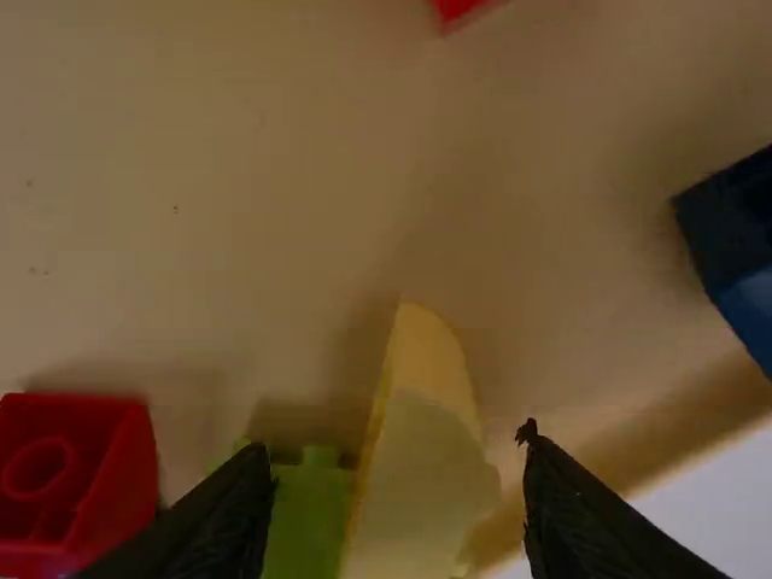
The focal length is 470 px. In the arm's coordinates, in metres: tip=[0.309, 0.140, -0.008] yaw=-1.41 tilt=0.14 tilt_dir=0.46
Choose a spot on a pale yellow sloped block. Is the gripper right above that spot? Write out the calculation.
Pale yellow sloped block: pixel (422, 483)
Where the gripper would land: (398, 464)
Error right in the picture ≈ 0.004 m
Error up in the picture ≈ 0.008 m, after correcting for the viewing angle (in raw pixels, the point is below the landing spot)
Picture right, in the arm's axes = (cos(yaw), sin(yaw)) = (cos(-1.41), sin(-1.41)) = (0.160, -0.987)
Picture up, in the arm's axes = (-sin(yaw), cos(yaw)) = (0.987, 0.160)
Move = error right × picture right + error up × picture up = 0.004 × (0.160, -0.987) + 0.008 × (0.987, 0.160) = (0.009, -0.003) m
New position = tip + move = (0.309, 0.140) + (0.009, -0.003) = (0.318, 0.137) m
Distance to move = √(0.009² + (-0.003)²) = 0.009 m
Lined up (within 0.02 m)? 0.009 < 0.02, so yes
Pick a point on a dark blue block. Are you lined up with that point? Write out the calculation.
Dark blue block: pixel (736, 241)
Where the gripper would land: (398, 464)
Error right in the picture ≈ 0.050 m
Error up in the picture ≈ 0.049 m
Picture right, in the arm's axes = (cos(yaw), sin(yaw)) = (cos(-1.41), sin(-1.41)) = (0.160, -0.987)
Picture up, in the arm's axes = (-sin(yaw), cos(yaw)) = (0.987, 0.160)
Move = error right × picture right + error up × picture up = 0.050 × (0.160, -0.987) + 0.049 × (0.987, 0.160) = (0.056, -0.042) m
New position = tip + move = (0.309, 0.140) + (0.056, -0.042) = (0.365, 0.098) m
Distance to move = √(0.056² + (-0.042)²) = 0.070 m
Lined up (within 0.02 m)? 0.070 ≥ 0.02, so no
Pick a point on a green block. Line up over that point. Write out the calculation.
Green block: pixel (302, 519)
Where the gripper would land: (398, 464)
Error right in the picture ≈ -0.021 m
Error up in the picture ≈ -0.015 m
Picture right, in the arm's axes = (cos(yaw), sin(yaw)) = (cos(-1.41), sin(-1.41)) = (0.160, -0.987)
Picture up, in the arm's axes = (-sin(yaw), cos(yaw)) = (0.987, 0.160)
Move = error right × picture right + error up × picture up = -0.021 × (0.160, -0.987) + (-0.015) × (0.987, 0.160) = (-0.018, 0.018) m
New position = tip + move = (0.309, 0.140) + (-0.018, 0.018) = (0.291, 0.158) m
Distance to move = √((-0.018)² + 0.018²) = 0.025 m
Lined up before the move (within 0.02 m)? 0.025 ≥ 0.02, so no
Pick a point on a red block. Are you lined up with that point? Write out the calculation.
Red block: pixel (79, 477)
Where the gripper would land: (398, 464)
Error right in the picture ≈ -0.068 m
Error up in the picture ≈ -0.005 m
Picture right, in the arm's axes = (cos(yaw), sin(yaw)) = (cos(-1.41), sin(-1.41)) = (0.160, -0.987)
Picture up, in the arm's axes = (-sin(yaw), cos(yaw)) = (0.987, 0.160)
Move = error right × picture right + error up × picture up = -0.068 × (0.160, -0.987) + (-0.005) × (0.987, 0.160) = (-0.016, 0.066) m
New position = tip + move = (0.309, 0.140) + (-0.016, 0.066) = (0.293, 0.206) m
Distance to move = √((-0.016)² + 0.066²) = 0.068 m
Lined up (within 0.02 m)? 0.068 ≥ 0.02, so no
